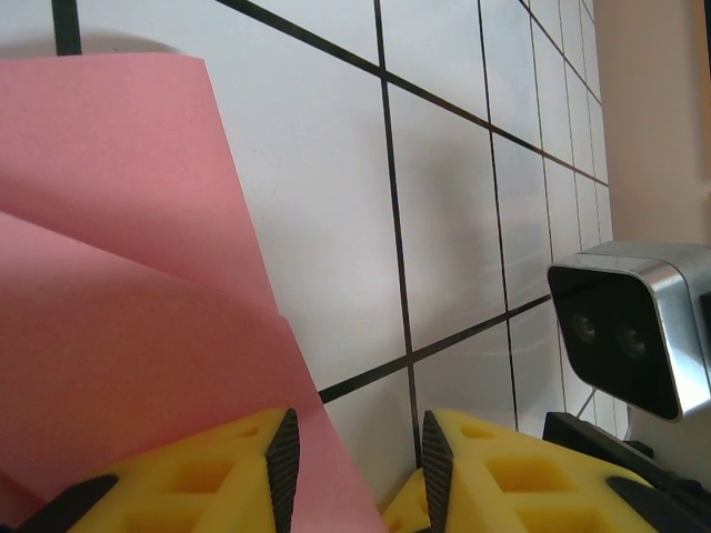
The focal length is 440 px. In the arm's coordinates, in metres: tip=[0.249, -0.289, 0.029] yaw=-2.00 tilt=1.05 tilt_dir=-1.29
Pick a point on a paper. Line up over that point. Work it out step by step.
Paper: pixel (144, 335)
Spot straight below the gripper: (291, 417)
Error right in the image ≈ -0.038 m
Error up in the image ≈ 0.019 m
Image right, in the arm's axes = (cos(yaw), sin(yaw)) = (cos(-2.00), sin(-2.00)) = (-0.416, -0.909)
Image up, in the arm's axes = (-sin(yaw), cos(yaw)) = (0.909, -0.416)
Move = error right · image right + error up · image up = -0.038 · (-0.416, -0.909) + 0.019 · (0.909, -0.416) = (0.033, 0.027) m
Target = tip + move = (0.249, -0.289) + (0.033, 0.027) = (0.282, -0.262) m
Distance to move = √(0.033² + 0.027²) = 0.043 m
Lined up before the move (within 0.02 m)? 0.043 ≥ 0.02, so no
